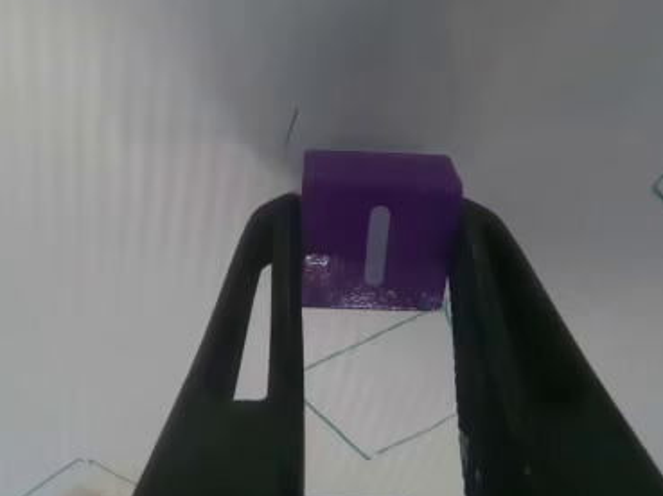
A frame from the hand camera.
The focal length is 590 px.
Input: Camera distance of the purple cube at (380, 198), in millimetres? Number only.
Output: 111
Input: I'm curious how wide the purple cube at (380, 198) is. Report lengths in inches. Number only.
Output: 1.2
